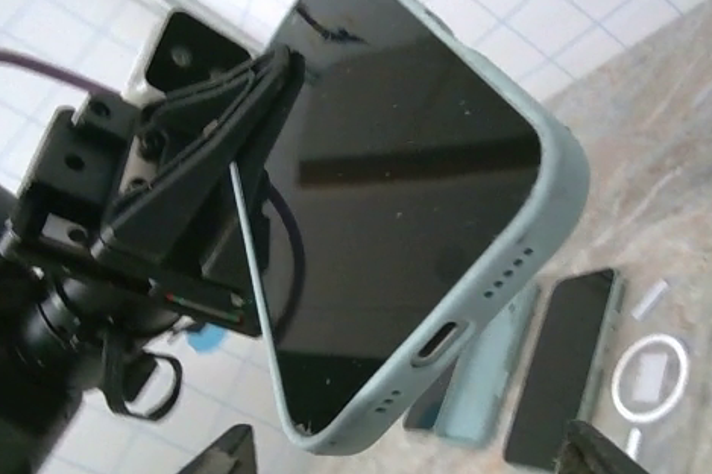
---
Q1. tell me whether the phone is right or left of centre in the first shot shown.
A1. right

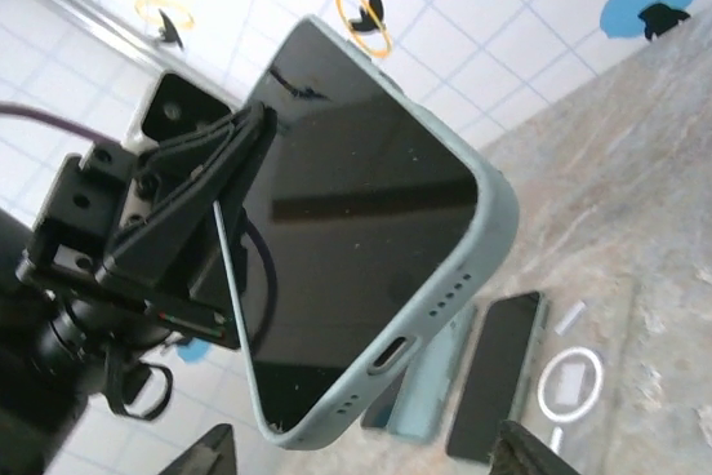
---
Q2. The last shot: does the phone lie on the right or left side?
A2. right

